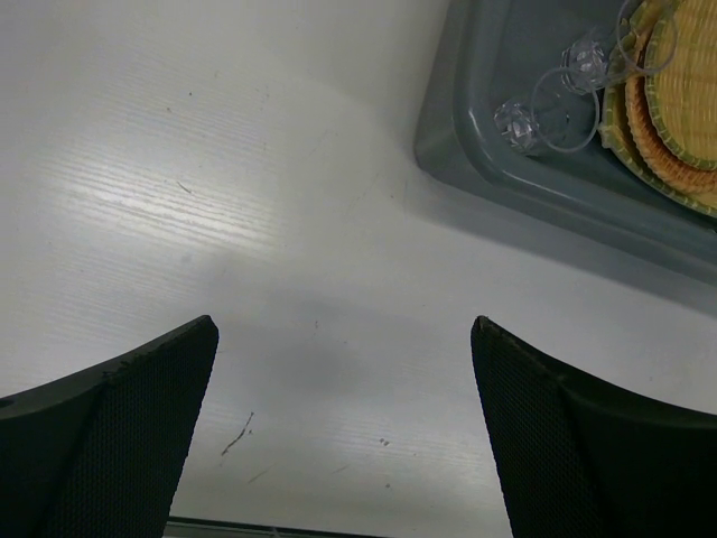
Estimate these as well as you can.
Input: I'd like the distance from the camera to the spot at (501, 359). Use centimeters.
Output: 11.4 centimetres.
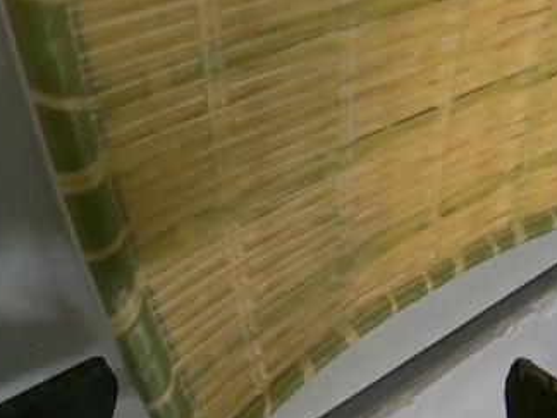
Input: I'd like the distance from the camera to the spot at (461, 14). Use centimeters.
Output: 17.3 centimetres.
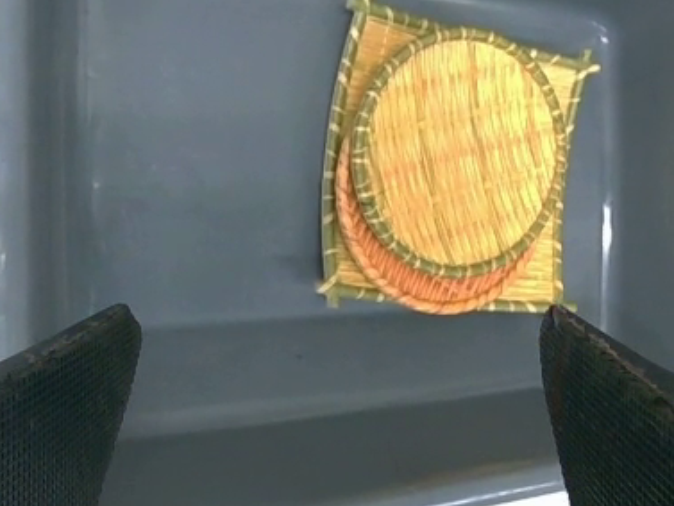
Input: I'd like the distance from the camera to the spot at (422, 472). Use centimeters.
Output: 41.0 centimetres.
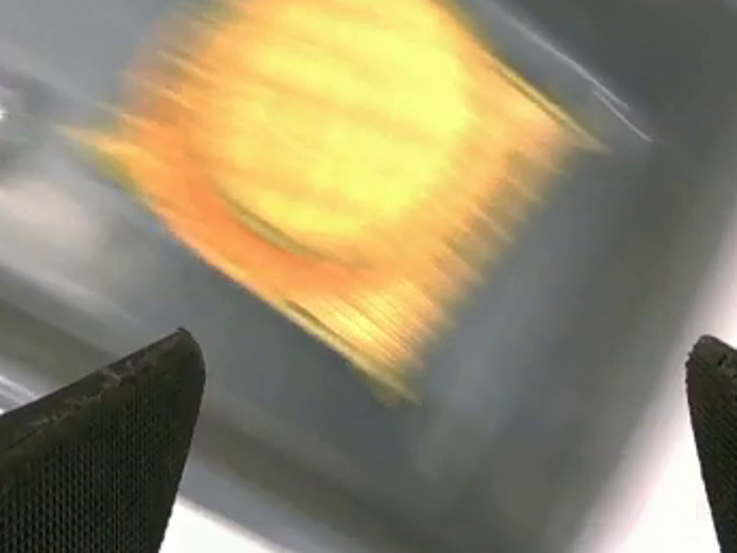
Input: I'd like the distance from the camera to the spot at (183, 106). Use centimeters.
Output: 47.1 centimetres.
